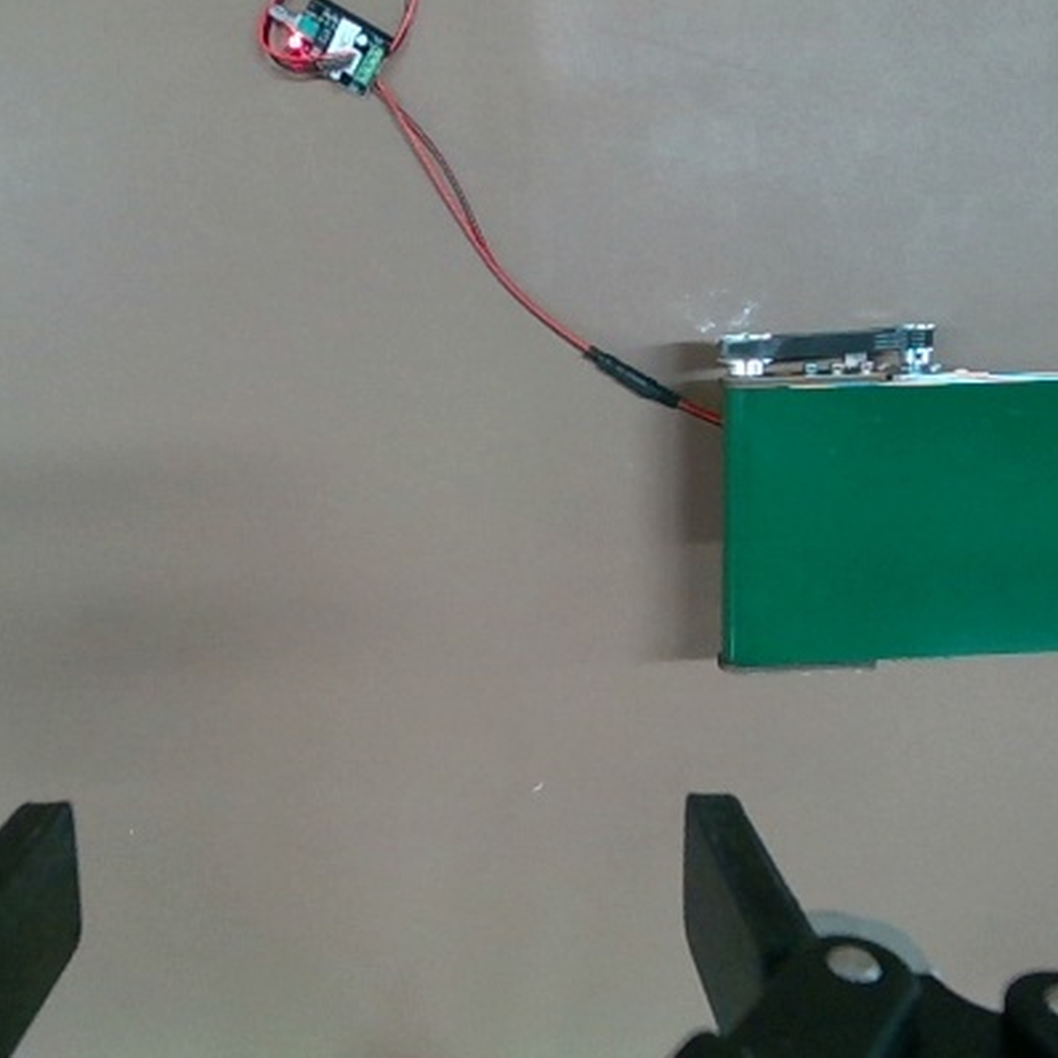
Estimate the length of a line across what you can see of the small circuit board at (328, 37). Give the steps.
True size ≈ 5.1 cm
Edge pixels: (296, 19), (379, 68)
Apparent size = √((379 - 296)² + (68 - 19)²) = 96 px
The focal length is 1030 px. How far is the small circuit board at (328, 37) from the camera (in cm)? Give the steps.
Depth = focal length · true size / apparent size = 1030 · 5.1 / 96 = 54.7 cm
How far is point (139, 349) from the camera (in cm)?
58.5
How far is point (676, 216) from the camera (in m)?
0.576
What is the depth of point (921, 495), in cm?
53.0
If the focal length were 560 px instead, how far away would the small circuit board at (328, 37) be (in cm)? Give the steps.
Depth = focal length · true size / apparent size = 560 · 5.1 / 96 = 29.8 cm
